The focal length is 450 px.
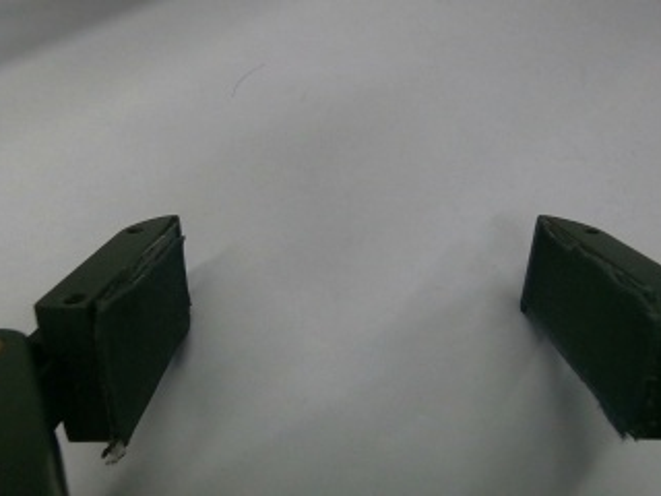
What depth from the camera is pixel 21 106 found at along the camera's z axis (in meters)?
0.128

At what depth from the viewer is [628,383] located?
66mm

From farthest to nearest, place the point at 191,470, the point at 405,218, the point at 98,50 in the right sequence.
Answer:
1. the point at 98,50
2. the point at 405,218
3. the point at 191,470

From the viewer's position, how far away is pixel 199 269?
4.19 inches

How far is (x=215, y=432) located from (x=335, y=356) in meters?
0.029

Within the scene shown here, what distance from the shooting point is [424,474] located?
0.088m

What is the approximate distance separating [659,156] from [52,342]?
15.0cm

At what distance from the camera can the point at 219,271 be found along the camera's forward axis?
0.106m

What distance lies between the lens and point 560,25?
0.483 feet

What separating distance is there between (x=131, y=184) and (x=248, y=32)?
6.5 cm

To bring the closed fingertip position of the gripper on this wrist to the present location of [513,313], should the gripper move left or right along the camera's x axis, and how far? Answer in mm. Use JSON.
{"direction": "right", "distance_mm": 33}

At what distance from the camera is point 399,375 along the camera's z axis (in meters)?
0.097

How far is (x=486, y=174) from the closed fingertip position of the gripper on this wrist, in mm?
42

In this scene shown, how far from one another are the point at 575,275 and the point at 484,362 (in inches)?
1.21

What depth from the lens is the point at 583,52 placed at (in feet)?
0.466

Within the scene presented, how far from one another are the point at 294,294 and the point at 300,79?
6.9 cm

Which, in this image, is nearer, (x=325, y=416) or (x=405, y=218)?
(x=325, y=416)

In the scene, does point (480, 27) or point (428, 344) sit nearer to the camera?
point (428, 344)

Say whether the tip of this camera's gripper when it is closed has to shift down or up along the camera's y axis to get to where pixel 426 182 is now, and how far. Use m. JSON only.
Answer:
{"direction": "up", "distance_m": 0.024}

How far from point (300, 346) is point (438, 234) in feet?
0.144

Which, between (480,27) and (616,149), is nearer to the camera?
(616,149)

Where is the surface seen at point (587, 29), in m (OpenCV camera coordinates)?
(0.085, -0.072, 0.147)

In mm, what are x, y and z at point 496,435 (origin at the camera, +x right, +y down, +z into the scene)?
(34, 38, 92)

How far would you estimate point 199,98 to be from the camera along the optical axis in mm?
130

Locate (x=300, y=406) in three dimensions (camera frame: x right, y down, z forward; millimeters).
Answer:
(-6, 33, 93)

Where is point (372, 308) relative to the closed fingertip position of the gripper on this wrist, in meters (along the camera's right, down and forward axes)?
(0.000, 0.008, -0.010)

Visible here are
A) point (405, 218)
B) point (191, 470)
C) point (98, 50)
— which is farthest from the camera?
point (98, 50)
